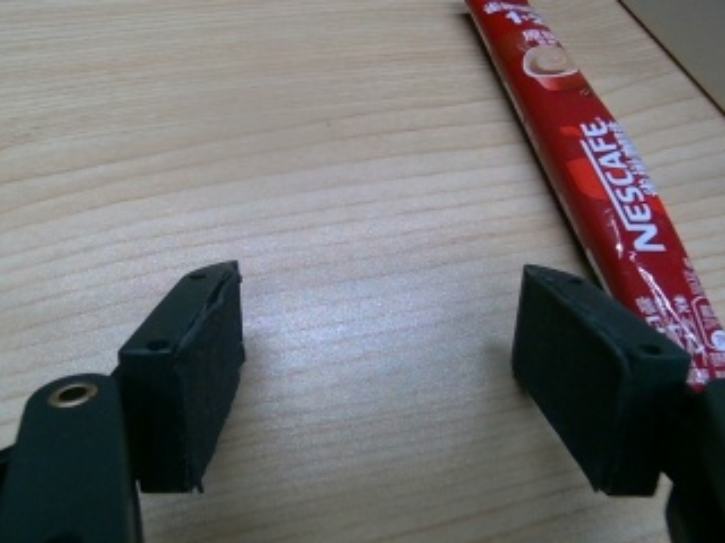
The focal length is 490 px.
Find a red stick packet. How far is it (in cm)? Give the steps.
Location: (585, 150)
Edge pixels: (565, 210), (644, 170)
Apparent span = √((644 − 565)² + (210 − 170)²) = 89 px
Actual span ≈ 2.0 cm
Depth = focal length × actual span / apparent span = 490 × 2.0 / 89 = 11.0 cm
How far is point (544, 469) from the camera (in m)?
0.098
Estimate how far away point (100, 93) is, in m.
0.150
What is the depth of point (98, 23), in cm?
16.7
